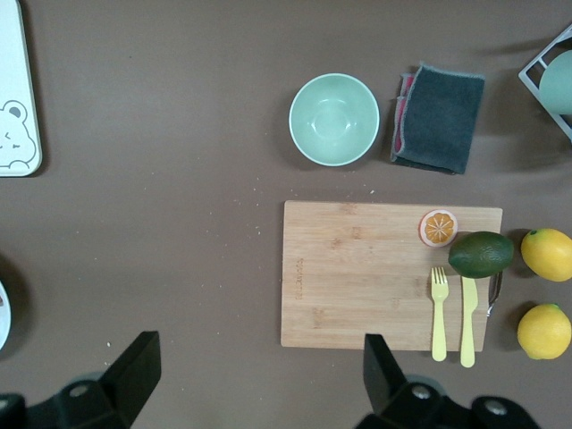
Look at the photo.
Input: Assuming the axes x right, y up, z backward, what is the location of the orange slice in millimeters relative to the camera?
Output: 224, -17, -516
